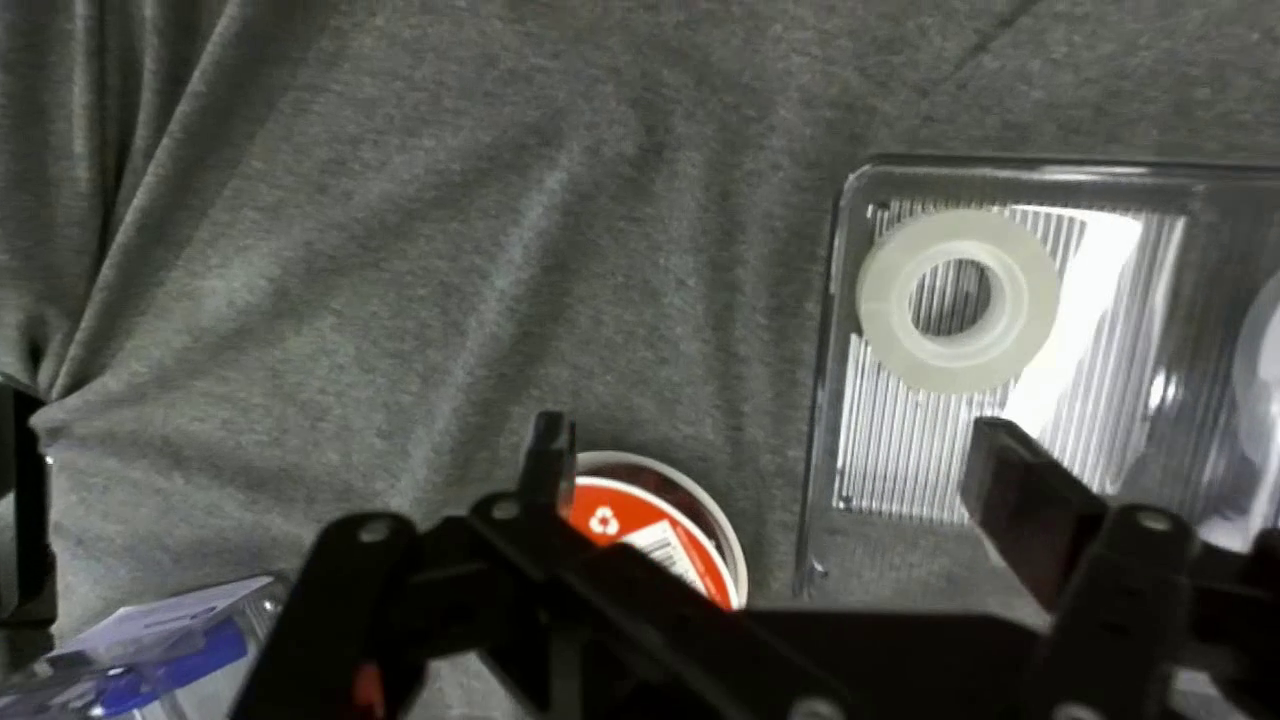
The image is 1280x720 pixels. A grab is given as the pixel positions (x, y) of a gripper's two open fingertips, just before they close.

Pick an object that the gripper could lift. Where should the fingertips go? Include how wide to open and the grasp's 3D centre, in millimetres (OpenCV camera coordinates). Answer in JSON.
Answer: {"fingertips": [[917, 189], [977, 407]], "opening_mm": 75, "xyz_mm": [98, -20, 235]}

